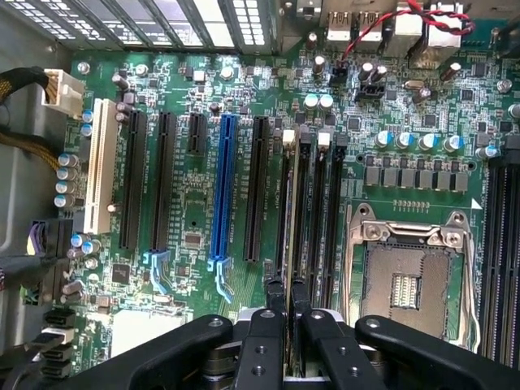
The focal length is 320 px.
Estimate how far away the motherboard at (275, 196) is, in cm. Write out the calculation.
Physical size: about 28.0 cm
Edge pixels: (63, 208), (496, 185)
Size in pixels = sqrt((496 - 63)^2 + (208 - 185)^2) = 434 px
Distance = focal length * physical size / size in pixels = 320 * 28.0 / 434 = 20.6 cm
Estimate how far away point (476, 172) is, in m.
0.195
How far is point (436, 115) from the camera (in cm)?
19.8
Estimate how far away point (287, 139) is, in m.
0.188
